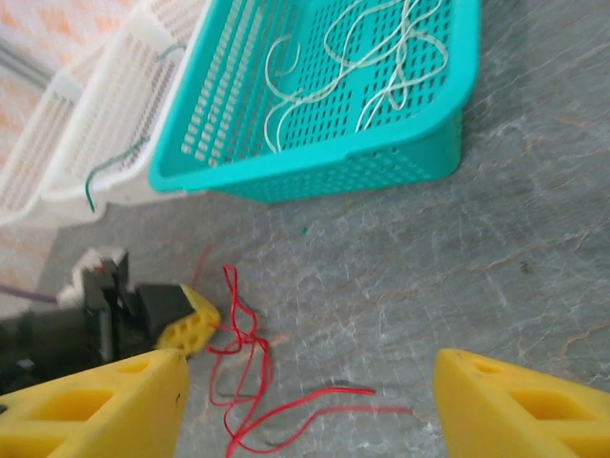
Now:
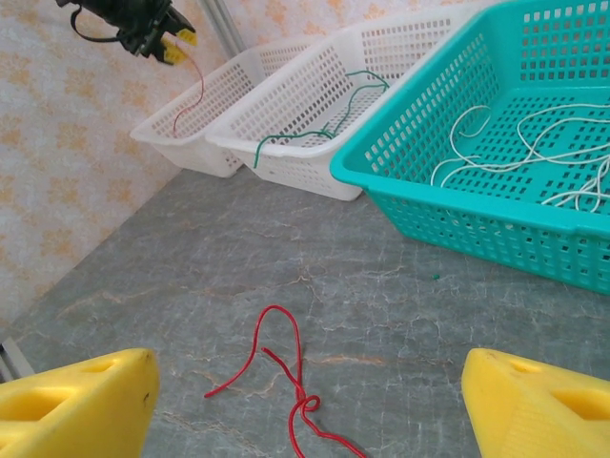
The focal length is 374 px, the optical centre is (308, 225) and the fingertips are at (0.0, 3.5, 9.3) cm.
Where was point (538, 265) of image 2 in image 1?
[378, 181]
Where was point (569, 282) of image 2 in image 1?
[405, 183]
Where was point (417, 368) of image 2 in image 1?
[315, 327]
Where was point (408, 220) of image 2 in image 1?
[260, 193]
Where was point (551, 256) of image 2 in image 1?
[384, 170]
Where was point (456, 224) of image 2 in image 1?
[297, 180]
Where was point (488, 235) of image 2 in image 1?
[329, 176]
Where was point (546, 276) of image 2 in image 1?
[388, 185]
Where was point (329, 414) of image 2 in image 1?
[260, 407]
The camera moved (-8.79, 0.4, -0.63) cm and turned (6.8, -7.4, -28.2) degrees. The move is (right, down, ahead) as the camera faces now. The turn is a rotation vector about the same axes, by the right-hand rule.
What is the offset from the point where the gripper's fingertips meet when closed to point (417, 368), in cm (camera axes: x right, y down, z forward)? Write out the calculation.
In image 1: (315, 327)
Lens distortion: small
Corrected for the turn = (315, 327) rotated by (-6.8, 7.4, 28.2) degrees = (301, 378)
Shift in x = 301 - 417 = -116 px
Pixels from centre = 301 - 308 = -7 px
Depth = (focal length × move right - pixels from centre × move ahead) / shift = (374 × (-8.79) - (-7) × (-0.63)) / (-116) = (-3287.46 - 4.41) / (-116) = -3291.87 / (-116) = 28.4 cm
Right of the camera = (x - centre x) × depth / focal length = (417 - 308) × 28.4 / 374 = 8.3 cm
Down from the camera = (y - centre y) × depth / focal length = (368 - 225) × 28.4 / 374 = 10.9 cm
Offset = (right, down, depth) - fingertips = (8.3, 10.9, 28.4) - (0.0, 3.5, 9.3) = (8.3, 7.4, 19.1) cm
Between the fingers? no
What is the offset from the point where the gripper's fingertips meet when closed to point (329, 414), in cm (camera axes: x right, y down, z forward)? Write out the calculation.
In image 1: (260, 407)
Lens distortion: small
Corrected for the turn = (260, 407) rotated by (-6.8, 7.4, 28.2) degrees = (211, 423)
Shift in x = 211 - 329 = -118 px
Pixels from centre = 211 - 308 = -97 px
Depth = (focal length × move right - pixels from centre × move ahead) / shift = (374 × (-8.79) - (-97) × (-0.63)) / (-118) = (-3287.46 - 61.11) / (-118) = -3348.57 / (-118) = 28.4 cm
Right of the camera = (x - centre x) × depth / focal length = (329 - 308) × 28.4 / 374 = 1.6 cm
Down from the camera = (y - centre y) × depth / focal length = (414 - 225) × 28.4 / 374 = 14.4 cm
Offset = (right, down, depth) - fingertips = (1.6, 14.4, 28.4) - (0.0, 3.5, 9.3) = (1.6, 10.9, 19.1) cm
Between the fingers? no
